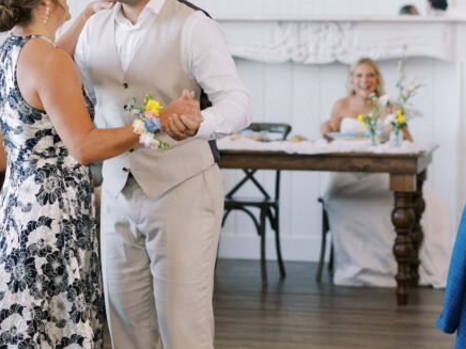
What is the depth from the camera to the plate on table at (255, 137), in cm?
774.6
